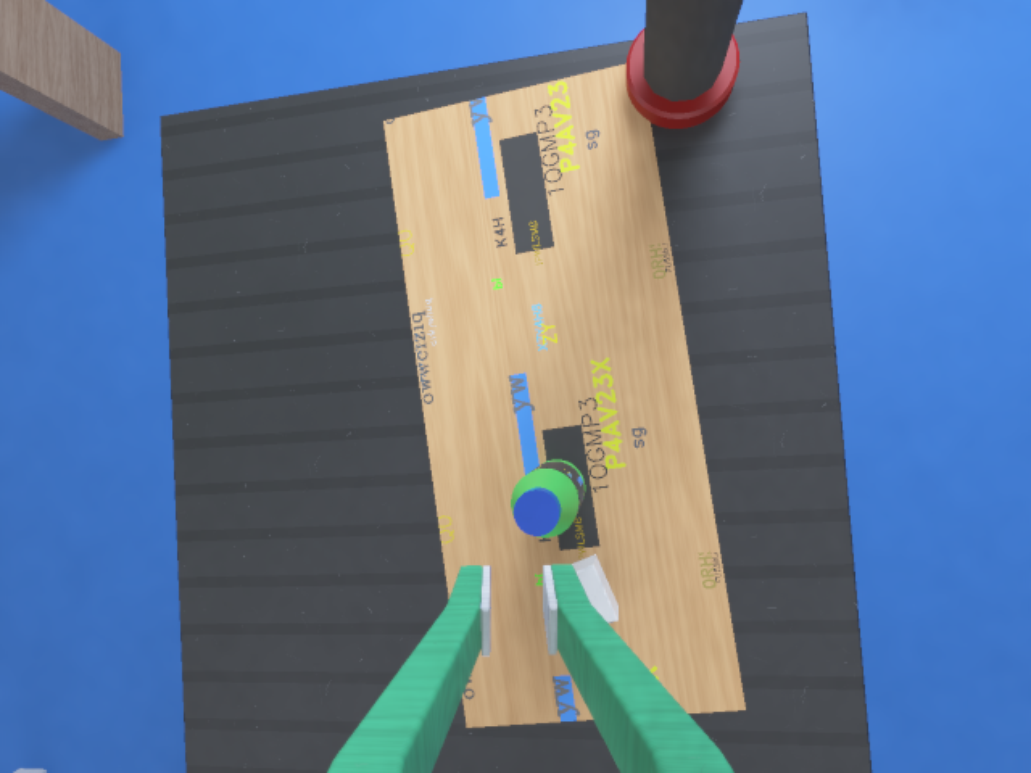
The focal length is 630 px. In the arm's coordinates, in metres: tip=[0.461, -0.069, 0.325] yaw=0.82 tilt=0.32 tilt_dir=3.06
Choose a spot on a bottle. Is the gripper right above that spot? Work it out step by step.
Bottle: pixel (548, 498)
Where the gripper would land: (595, 456)
Gap right in the image: about -0.023 m
Gap up in the image: about -0.018 m
Image right, in the arm's axes = (cos(yaw), sin(yaw)) = (cos(0.82), sin(0.82)) = (0.682, 0.731)
Image up, in the arm's axes = (-sin(yaw), cos(yaw)) = (-0.731, 0.682)
Move = gap right * image right + gap up * image up = -0.023 * (0.682, 0.731) + (-0.018) * (-0.731, 0.682) = (-0.003, -0.029) m
Target = tip + move = (0.461, -0.069) + (-0.003, -0.029) = (0.458, -0.098) m
Length of the move = sqrt((-0.003)^2 + (-0.029)^2) = 0.029 m
Lined up (within 0.02 m)? 0.029 >= 0.02, so no
